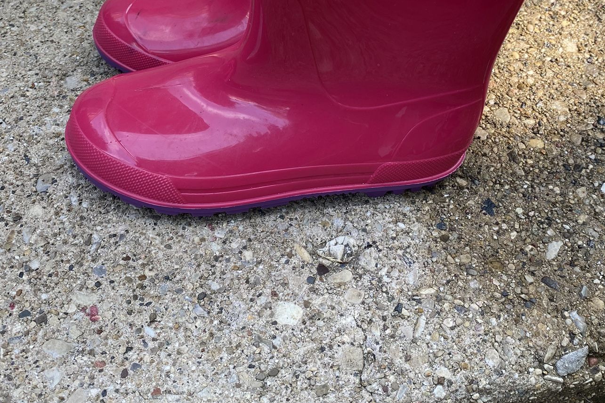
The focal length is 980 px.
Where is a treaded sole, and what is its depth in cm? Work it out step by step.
Position in the image: (271, 200)
Opposite edges: (92, 184), (458, 168)
Size in pixels = √((458 - 92)² + (184 - 168)²) = 366 px
Physical size ≈ 17.4 cm
Depth = focal length × physical size / size in pixels = 980 × 17.4 / 366 = 46.6 cm
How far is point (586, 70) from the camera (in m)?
0.551
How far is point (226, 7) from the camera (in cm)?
51.3
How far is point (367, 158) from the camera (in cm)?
45.5
